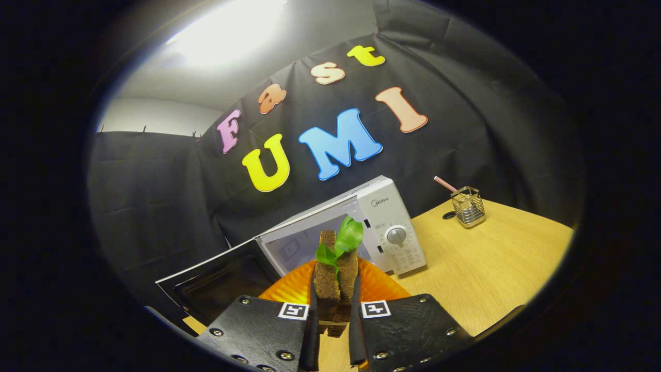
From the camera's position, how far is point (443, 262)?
0.969ft

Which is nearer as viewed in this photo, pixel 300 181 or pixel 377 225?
pixel 377 225

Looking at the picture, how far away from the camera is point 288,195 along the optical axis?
87.3cm

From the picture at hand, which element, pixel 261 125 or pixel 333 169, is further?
pixel 261 125

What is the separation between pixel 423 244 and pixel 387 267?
0.504 ft

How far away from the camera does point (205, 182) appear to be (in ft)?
3.368

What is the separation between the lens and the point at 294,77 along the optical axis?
2.688 feet

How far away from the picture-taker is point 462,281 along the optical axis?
0.650 feet

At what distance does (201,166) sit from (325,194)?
3.538 feet

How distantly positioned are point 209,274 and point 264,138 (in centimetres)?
87.3

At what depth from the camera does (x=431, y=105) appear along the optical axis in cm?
60.5

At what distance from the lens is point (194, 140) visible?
3.379 feet

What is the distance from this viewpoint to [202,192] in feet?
3.183

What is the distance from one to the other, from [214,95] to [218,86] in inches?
7.59

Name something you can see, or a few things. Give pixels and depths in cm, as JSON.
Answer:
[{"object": "open microwave", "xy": [295, 243], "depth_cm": 56.9}, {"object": "sandwich", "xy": [336, 281], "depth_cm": 9.4}]

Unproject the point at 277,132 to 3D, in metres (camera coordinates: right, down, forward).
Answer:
(-0.328, -0.396, 0.867)

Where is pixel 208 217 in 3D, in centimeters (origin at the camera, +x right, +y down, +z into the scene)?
(-89.7, 20.0, 94.6)
